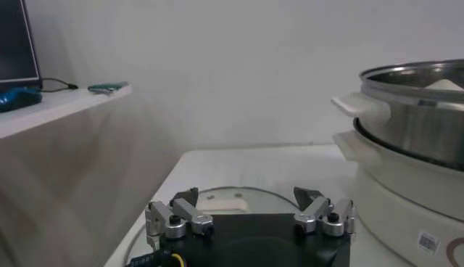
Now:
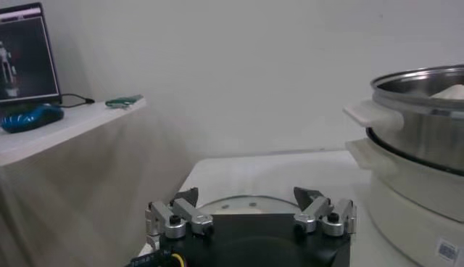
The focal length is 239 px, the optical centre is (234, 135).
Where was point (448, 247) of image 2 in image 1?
[428, 239]
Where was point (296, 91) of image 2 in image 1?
[286, 83]
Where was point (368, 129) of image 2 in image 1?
[356, 121]
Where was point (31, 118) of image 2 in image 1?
[4, 100]
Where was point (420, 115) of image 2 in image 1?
[407, 106]
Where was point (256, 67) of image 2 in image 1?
[246, 57]
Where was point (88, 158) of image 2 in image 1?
[71, 146]
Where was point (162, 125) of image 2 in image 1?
[148, 114]
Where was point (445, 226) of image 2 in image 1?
[426, 217]
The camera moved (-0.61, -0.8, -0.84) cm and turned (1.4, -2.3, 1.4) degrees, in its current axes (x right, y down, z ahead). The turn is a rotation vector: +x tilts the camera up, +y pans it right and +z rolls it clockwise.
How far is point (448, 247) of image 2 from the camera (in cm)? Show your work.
Same point in image 1: (428, 239)
Lens distortion: small
Without the rotation = (428, 239) rotated by (-1.4, 2.3, -1.4) degrees = (449, 245)
Disparity in y = 245 - 247 = -2 px, too small to triangulate
Depth ~ 25.7 cm
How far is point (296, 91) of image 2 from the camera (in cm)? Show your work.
Same point in image 1: (286, 83)
Lens distortion: small
Without the rotation = (286, 83) rotated by (-1.4, 2.3, -1.4) degrees = (295, 87)
Disparity in y = 87 - 91 = -4 px, too small to triangulate
Depth ~ 62.1 cm
